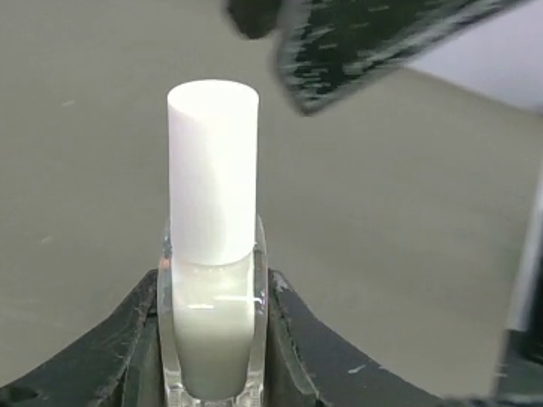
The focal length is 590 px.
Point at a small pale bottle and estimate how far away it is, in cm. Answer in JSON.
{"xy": [213, 268], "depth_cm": 10.6}
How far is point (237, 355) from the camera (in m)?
0.107
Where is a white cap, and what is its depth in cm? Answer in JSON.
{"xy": [213, 114], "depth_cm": 9.2}
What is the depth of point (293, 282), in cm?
49.7
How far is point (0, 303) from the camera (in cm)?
45.3
